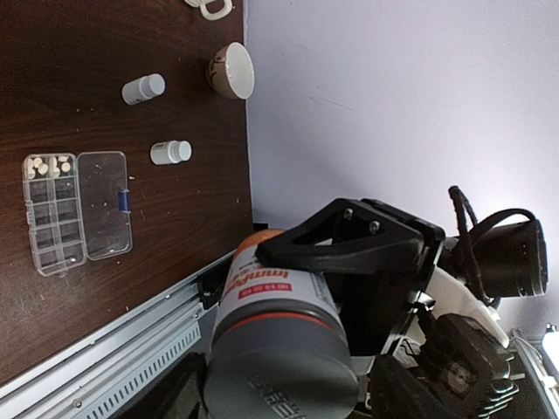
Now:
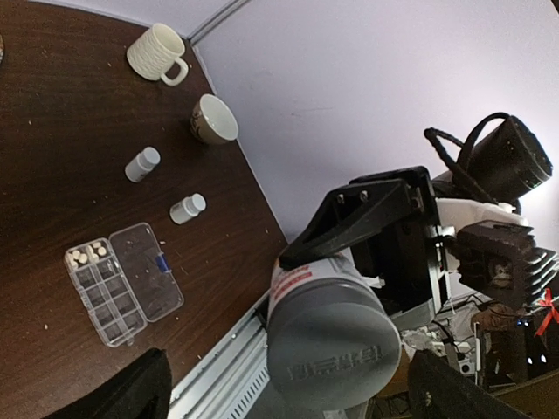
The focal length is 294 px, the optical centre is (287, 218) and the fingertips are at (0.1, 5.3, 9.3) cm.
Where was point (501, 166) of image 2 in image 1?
[506, 261]
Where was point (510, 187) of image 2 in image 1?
[503, 285]
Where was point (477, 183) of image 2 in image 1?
[480, 274]
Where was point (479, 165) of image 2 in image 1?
[485, 249]
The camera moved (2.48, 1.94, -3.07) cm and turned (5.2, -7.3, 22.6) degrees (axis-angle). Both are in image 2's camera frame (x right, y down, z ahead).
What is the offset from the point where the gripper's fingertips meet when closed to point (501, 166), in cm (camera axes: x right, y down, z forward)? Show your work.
Match in image 1: (506, 261)
Lens distortion: too large to triangulate
Depth by eye: about 17.3 cm
Right of the camera: about 15.6 cm
Down from the camera: about -3.8 cm
From the fingertips = (right, down, depth) - fingertips = (15.6, -3.8, 17.3) - (0.1, 5.3, 9.3) = (15.5, -9.1, 8.0) cm
Between the fingers? no
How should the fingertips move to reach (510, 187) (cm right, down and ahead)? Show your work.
Match in image 1: (503, 285)
Lens distortion: too large to triangulate
Depth by eye: about 17.4 cm
Right of the camera: about 16.5 cm
Down from the camera: about -2.3 cm
From the fingertips = (right, down, depth) - fingertips = (16.5, -2.3, 17.4) - (0.1, 5.3, 9.3) = (16.4, -7.6, 8.1) cm
Between the fingers? no
